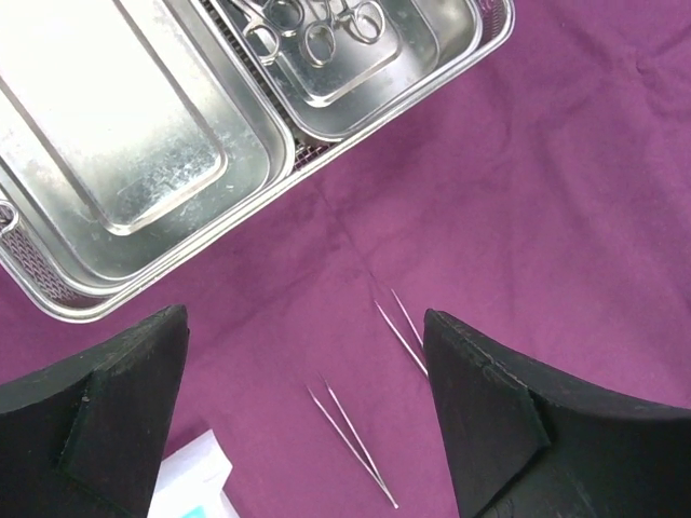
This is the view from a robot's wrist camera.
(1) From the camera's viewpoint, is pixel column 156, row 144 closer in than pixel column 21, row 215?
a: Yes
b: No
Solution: b
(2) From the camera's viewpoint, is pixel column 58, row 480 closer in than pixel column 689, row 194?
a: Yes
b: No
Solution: a
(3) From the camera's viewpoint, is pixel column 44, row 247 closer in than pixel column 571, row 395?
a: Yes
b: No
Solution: b
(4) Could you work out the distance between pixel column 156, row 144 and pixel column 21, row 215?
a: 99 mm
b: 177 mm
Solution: a
